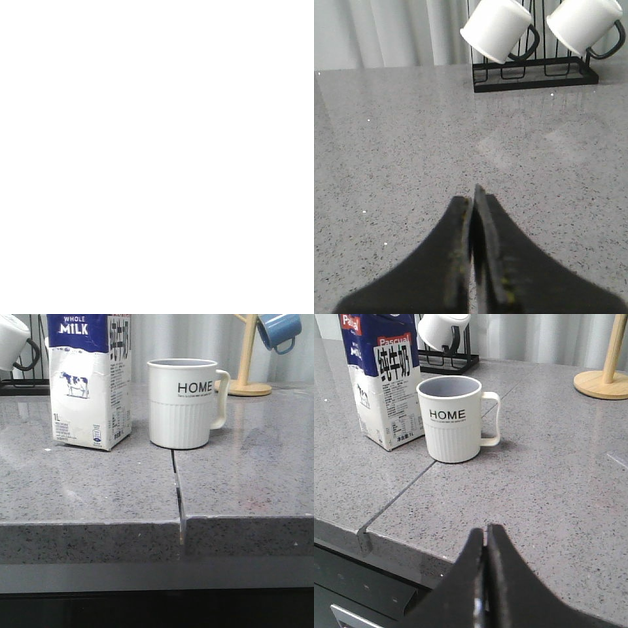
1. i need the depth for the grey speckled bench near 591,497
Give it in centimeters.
The depth at the grey speckled bench near 591,497 is 37.0 cm.
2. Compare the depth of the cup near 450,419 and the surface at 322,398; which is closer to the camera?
Of the cup near 450,419 and the surface at 322,398, the shallower in depth is the cup near 450,419.
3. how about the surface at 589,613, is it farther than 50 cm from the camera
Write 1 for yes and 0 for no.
0
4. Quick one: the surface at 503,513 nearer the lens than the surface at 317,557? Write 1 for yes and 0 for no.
1
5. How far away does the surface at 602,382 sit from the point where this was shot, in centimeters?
Relative to the camera, the surface at 602,382 sits at a depth of 62.6 cm.
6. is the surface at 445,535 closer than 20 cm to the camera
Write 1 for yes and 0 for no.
0
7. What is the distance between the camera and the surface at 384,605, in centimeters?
The estimated depth of the surface at 384,605 from the camera is 44.7 cm.
